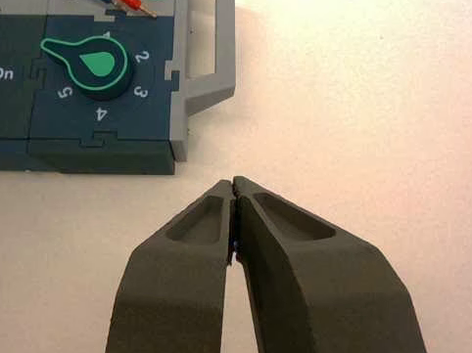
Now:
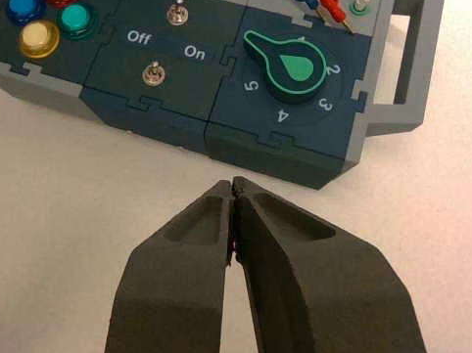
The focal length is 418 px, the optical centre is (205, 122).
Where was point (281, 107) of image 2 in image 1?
[99, 105]
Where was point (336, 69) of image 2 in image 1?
[145, 55]
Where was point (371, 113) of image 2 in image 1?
[186, 89]
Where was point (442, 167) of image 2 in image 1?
[286, 121]
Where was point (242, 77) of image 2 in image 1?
[55, 86]
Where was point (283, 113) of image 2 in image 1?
[101, 111]
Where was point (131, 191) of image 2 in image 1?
out of view
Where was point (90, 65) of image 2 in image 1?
out of view
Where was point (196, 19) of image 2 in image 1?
out of view
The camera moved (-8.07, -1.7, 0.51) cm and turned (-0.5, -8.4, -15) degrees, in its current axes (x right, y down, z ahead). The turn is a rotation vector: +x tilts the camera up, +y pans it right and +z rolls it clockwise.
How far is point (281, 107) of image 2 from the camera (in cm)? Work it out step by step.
Same point in image 1: (99, 105)
Lens distortion: small
Without the rotation = (99, 105) rotated by (0.5, 8.4, 15) degrees = (170, 83)
Disparity in x = 170 - 281 = -111 px
Pixels from centre = 170 - 205 = -35 px
Depth = (focal length * move right - pixels from centre * move ahead) / disparity = (418 * (-8.07) - (-35) * 0.51) / (-111) = (-3373.26 - (-17.85)) / (-111) = -3355.41 / (-111) = 30.2 cm
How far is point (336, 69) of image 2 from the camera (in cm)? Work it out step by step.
Same point in image 1: (145, 55)
Lens distortion: small
Without the rotation = (145, 55) rotated by (0.5, 8.4, 15) degrees = (226, 47)
Disparity in x = 226 - 336 = -110 px
Pixels from centre = 226 - 205 = 21 px
Depth = (focal length * move right - pixels from centre * move ahead) / disparity = (418 * (-8.07) - 21 * 0.51) / (-110) = (-3373.26 - 10.71) / (-110) = -3383.97 / (-110) = 30.8 cm
